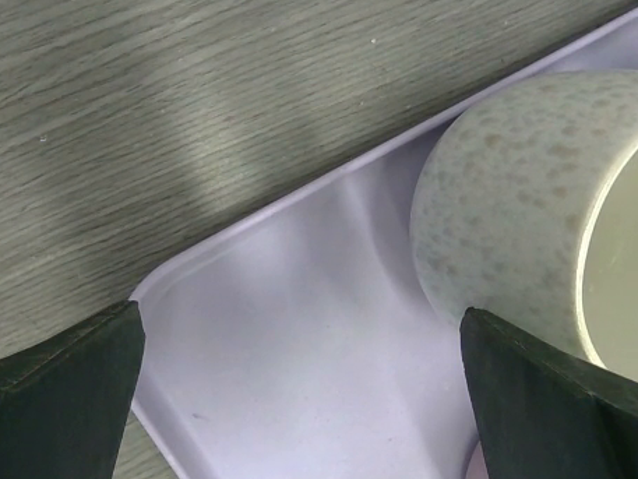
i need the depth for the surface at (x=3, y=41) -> I'd estimate 157 millimeters.
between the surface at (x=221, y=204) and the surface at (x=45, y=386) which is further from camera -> That's the surface at (x=221, y=204).
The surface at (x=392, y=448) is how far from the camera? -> It's about 221 millimeters away.
